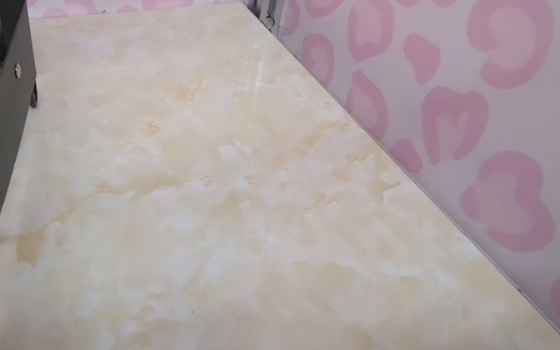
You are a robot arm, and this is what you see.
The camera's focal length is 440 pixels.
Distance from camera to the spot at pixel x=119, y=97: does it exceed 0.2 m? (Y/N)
Y
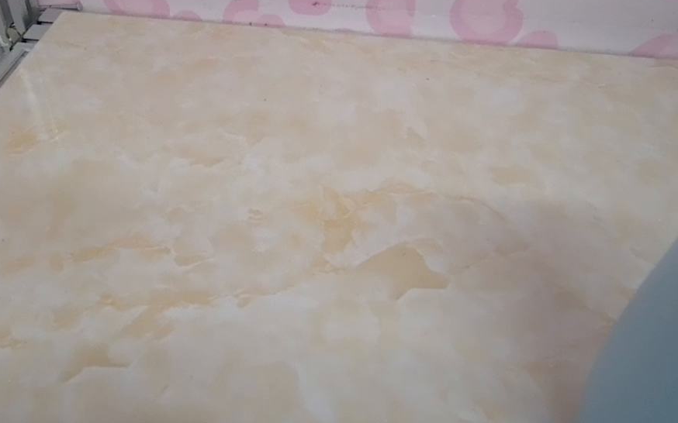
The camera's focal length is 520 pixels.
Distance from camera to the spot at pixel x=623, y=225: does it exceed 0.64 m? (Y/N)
N
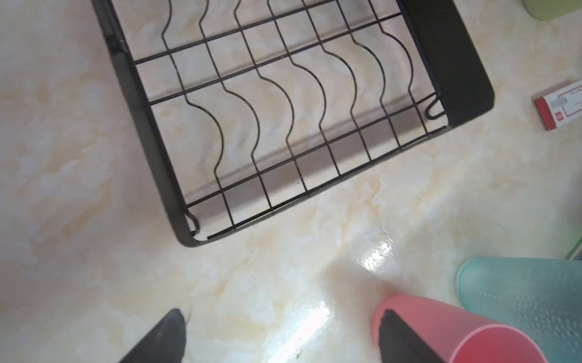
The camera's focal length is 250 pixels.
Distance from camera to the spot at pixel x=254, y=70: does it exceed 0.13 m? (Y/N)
Y
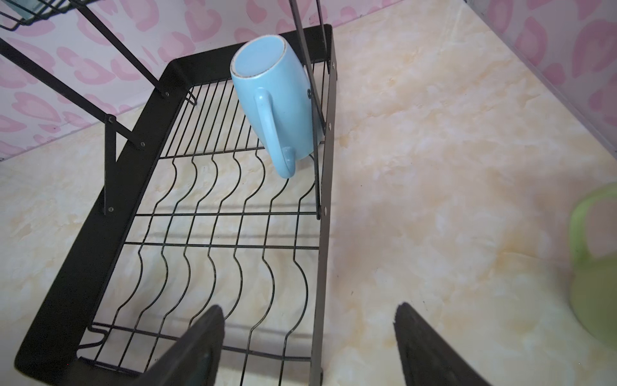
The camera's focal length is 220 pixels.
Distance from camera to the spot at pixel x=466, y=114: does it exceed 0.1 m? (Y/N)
Y
